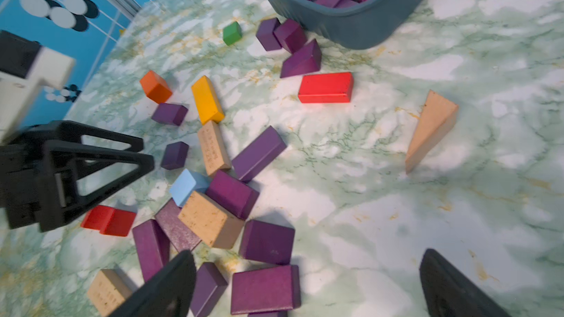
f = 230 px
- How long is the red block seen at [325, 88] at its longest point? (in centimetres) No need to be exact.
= 6
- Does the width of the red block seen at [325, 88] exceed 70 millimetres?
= No.
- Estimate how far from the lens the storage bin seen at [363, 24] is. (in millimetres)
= 240
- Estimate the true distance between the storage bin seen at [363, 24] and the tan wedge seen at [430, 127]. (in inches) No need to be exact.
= 5
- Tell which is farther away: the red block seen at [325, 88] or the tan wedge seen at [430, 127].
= red block
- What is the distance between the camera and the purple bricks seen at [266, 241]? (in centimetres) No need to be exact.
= 20
